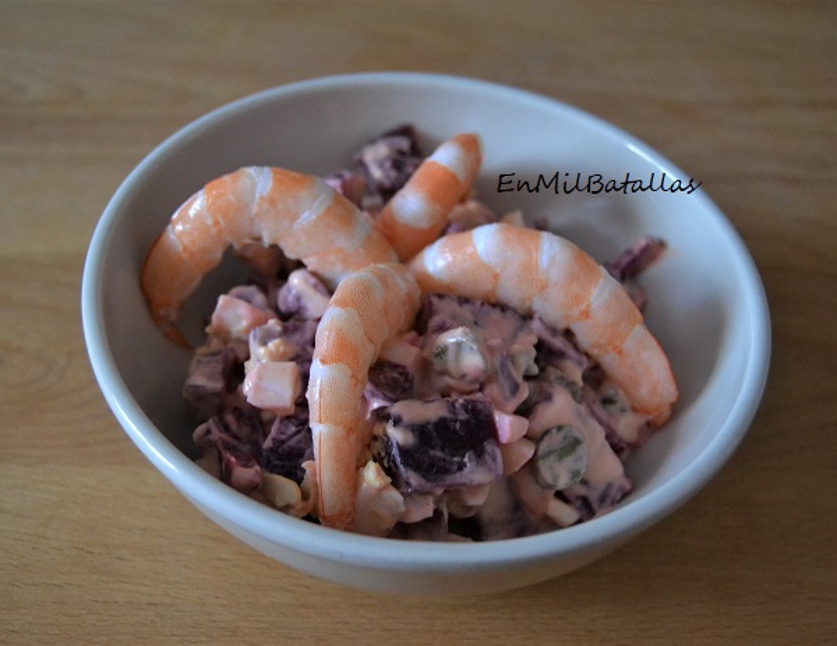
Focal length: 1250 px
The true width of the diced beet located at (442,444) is 20 mm.
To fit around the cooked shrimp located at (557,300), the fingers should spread 16 mm.
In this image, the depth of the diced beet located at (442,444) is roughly 232 mm.
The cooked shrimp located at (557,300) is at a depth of 253 mm.
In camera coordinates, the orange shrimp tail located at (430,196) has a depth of 275 mm.
